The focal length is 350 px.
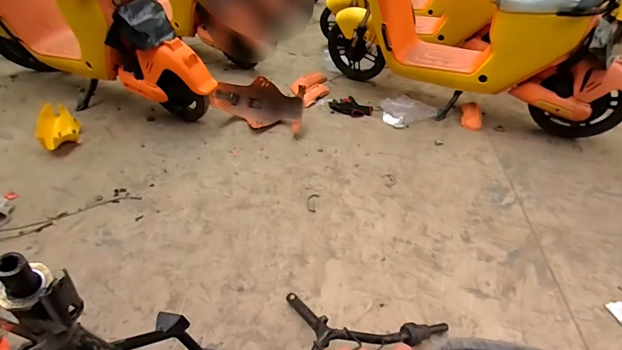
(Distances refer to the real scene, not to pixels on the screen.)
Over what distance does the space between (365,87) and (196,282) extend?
5.093ft

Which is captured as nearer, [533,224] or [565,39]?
[533,224]

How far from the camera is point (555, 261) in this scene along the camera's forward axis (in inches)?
42.73

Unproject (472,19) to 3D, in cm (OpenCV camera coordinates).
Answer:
(95.5, -92.1, 204.0)

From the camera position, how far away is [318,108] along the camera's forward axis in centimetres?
184.0

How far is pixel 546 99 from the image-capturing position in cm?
153.9

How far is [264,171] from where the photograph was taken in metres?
1.388

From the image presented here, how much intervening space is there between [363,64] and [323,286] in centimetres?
161.5

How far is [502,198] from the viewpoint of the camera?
1313mm

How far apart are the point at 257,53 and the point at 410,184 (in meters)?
1.401

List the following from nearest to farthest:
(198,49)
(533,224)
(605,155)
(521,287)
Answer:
(521,287), (533,224), (605,155), (198,49)

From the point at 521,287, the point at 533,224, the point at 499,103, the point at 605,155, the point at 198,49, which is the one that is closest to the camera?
the point at 521,287

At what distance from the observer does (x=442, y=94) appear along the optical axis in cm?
199.0

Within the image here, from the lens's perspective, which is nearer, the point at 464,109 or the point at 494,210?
the point at 494,210

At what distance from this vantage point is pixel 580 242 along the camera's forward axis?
3.798ft

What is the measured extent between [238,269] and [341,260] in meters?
0.311

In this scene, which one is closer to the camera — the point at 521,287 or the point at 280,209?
the point at 521,287

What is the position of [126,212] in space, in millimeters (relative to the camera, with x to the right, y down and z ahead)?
(-612, 126, 1149)

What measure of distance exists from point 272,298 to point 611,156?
1653 mm

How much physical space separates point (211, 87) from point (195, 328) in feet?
3.374

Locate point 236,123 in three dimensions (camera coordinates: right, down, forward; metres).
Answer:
(-0.360, -0.249, 1.662)

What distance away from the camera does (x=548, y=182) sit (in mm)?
1401

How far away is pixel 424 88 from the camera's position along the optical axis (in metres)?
2.058
